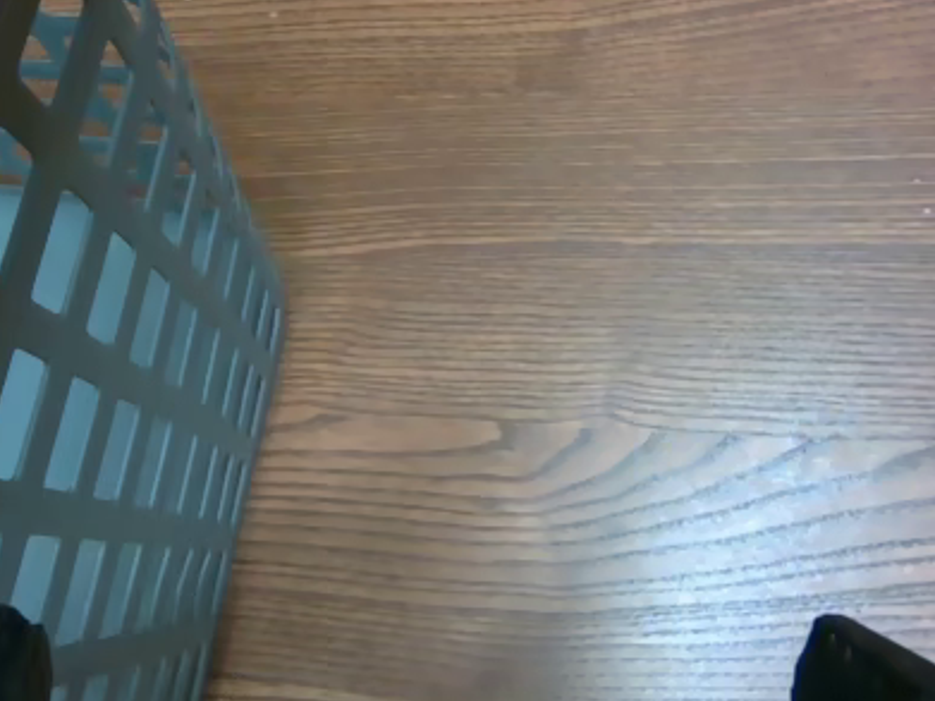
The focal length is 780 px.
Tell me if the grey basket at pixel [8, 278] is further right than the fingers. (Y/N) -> N
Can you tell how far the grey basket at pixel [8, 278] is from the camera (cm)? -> 14 centimeters
